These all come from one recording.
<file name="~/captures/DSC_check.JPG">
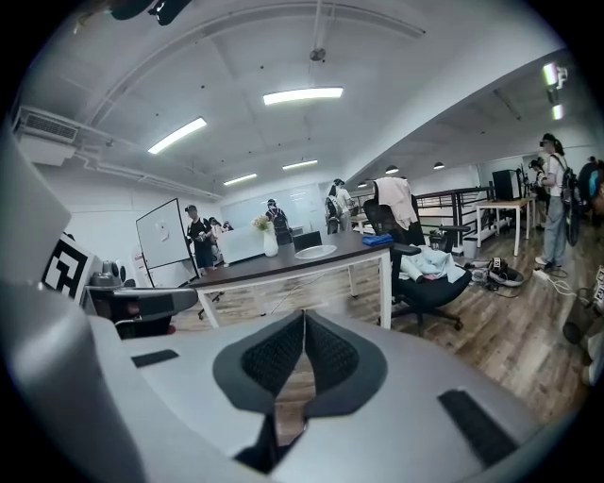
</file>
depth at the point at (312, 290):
201cm.
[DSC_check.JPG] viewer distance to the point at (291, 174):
552cm.
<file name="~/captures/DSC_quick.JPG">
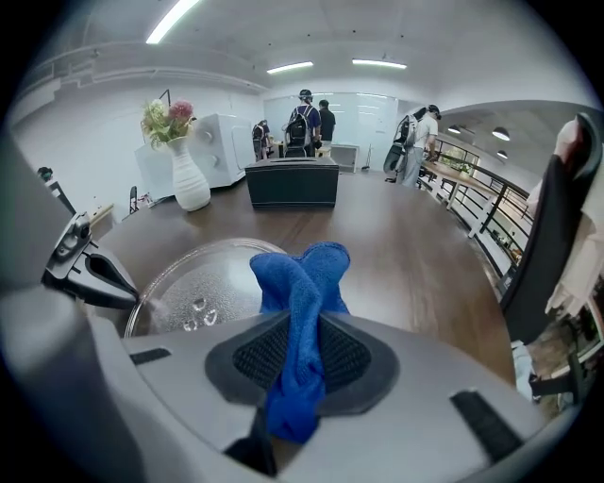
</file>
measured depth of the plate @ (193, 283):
16cm.
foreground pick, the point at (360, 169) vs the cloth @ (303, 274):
The cloth @ (303, 274).
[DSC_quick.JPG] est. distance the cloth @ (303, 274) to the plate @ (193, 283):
16cm.
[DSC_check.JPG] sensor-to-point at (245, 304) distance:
202cm.
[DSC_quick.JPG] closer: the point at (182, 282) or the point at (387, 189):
The point at (182, 282).
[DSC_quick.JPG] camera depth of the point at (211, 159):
39cm.
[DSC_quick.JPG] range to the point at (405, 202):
36cm.
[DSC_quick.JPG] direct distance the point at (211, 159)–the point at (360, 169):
477cm.
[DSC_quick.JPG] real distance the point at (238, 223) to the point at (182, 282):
16cm.
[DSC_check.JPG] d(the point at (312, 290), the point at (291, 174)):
496cm.
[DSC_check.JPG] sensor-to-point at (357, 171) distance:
459cm.
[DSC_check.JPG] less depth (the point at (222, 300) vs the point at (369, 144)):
The point at (222, 300).
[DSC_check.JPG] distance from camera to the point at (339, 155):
536cm.
